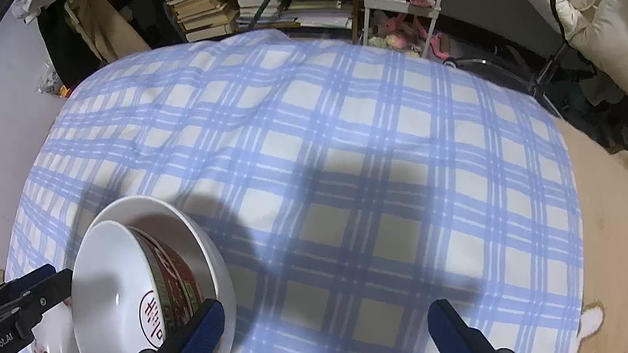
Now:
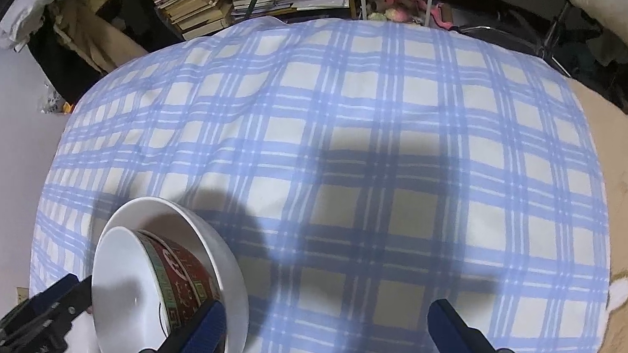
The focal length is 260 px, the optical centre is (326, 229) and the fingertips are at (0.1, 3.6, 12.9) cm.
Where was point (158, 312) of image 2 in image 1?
[138, 312]
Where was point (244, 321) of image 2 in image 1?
[232, 327]
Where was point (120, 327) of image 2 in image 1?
[96, 323]
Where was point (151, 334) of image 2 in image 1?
[130, 333]
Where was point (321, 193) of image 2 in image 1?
[312, 211]
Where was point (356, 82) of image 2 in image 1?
[354, 107]
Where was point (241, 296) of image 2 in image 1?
[231, 302]
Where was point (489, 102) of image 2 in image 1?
[478, 138]
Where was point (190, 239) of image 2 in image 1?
[181, 240]
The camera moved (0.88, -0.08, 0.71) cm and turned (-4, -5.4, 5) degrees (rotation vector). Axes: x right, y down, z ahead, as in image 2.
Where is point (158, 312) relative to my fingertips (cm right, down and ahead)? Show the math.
In image 1: (138, 312)
Lens distortion: too large to triangulate
Estimated depth ≈ 16.0 cm
Right of the camera ≈ -12.8 cm
Down from the camera ≈ 6.4 cm
Offset = (right, down, depth) − fingertips = (-12.8, 6.4, 16.0) − (0.1, 3.6, 12.9) = (-12.9, 2.8, 3.1) cm
Would the fingertips close on that exact spot? no
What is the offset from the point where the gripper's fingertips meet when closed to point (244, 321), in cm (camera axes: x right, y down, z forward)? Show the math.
In image 1: (232, 327)
Lens distortion: too large to triangulate
Estimated depth ≈ 13.6 cm
Right of the camera ≈ -4.7 cm
Down from the camera ≈ 5.3 cm
Offset = (right, down, depth) − fingertips = (-4.7, 5.3, 13.6) − (0.1, 3.6, 12.9) = (-4.8, 1.7, 0.7) cm
Would the fingertips close on that exact spot? maybe
